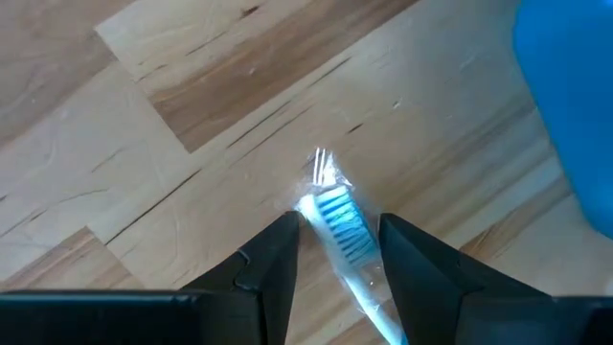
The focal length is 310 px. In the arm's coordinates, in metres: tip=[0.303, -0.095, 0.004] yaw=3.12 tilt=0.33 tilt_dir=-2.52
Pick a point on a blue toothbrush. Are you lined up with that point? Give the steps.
Blue toothbrush: at (342, 230)
Where the gripper would land: (337, 229)
Offset right in the image ≈ 0.000 m
Offset up in the image ≈ 0.000 m
Image right, in the arm's axes = (cos(yaw), sin(yaw)) = (cos(3.12), sin(3.12)) = (-1.000, 0.022)
Image up, in the arm's axes = (-sin(yaw), cos(yaw)) = (-0.022, -1.000)
Move = offset right × image right + offset up × image up = 0.000 × (-1.000, 0.022) + 0.000 × (-0.022, -1.000) = (0.000, 0.000) m
New position = tip + move = (0.303, -0.095) + (0.000, 0.000) = (0.303, -0.095) m
Length of the move = √(0.000² + 0.000²) = 0.000 m
Lined up (within 0.02 m)? 0.000 < 0.02, so yes
